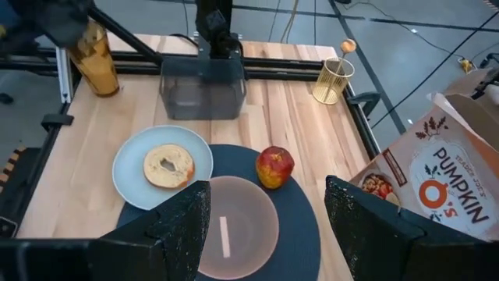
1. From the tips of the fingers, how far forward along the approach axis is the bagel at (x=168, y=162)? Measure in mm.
375 millimeters
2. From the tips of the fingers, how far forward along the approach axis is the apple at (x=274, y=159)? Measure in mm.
348 millimeters
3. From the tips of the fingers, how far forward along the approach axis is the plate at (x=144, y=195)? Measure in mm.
319 millimeters
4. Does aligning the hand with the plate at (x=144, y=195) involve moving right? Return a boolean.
false
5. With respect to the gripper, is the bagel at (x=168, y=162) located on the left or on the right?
left
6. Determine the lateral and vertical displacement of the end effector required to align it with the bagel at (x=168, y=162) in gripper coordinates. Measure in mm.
left 171 millimeters, down 167 millimeters
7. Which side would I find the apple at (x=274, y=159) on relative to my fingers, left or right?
right
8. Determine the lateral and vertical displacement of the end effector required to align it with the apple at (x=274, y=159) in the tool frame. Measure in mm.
right 42 millimeters, down 147 millimeters
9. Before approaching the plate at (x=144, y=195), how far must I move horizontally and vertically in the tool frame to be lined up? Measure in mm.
left 206 millimeters, down 209 millimeters
